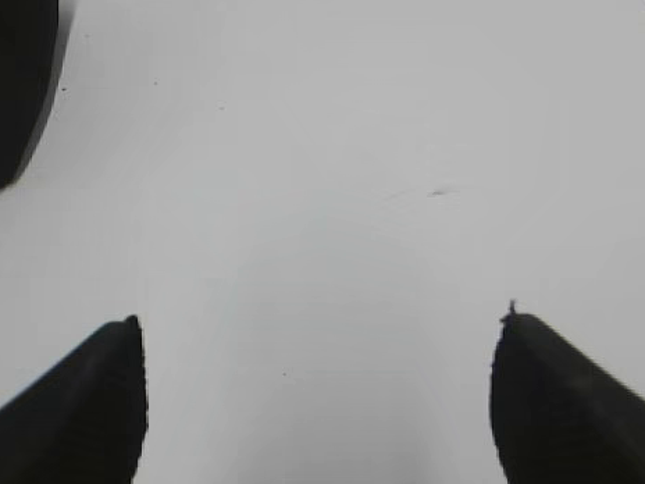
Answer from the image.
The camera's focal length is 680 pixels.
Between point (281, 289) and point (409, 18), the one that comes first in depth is point (281, 289).
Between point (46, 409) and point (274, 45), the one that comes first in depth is point (46, 409).
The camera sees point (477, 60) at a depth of 46.4 centimetres.
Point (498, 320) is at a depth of 35.9 centimetres.
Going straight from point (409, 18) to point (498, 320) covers 23.7 centimetres.
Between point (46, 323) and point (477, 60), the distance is 31.7 centimetres.
